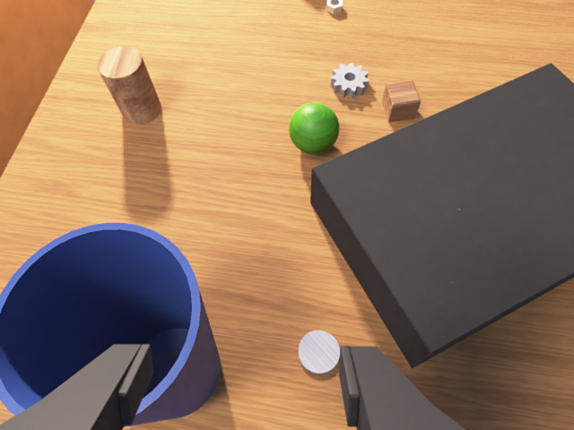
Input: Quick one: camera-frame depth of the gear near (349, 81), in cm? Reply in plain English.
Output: It's 34.5 centimetres away.
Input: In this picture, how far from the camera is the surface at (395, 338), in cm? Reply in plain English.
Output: 25.6 centimetres, roughly.
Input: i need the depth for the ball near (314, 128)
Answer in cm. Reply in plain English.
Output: It's 29.6 centimetres away.
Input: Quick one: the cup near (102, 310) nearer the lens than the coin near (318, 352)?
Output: yes
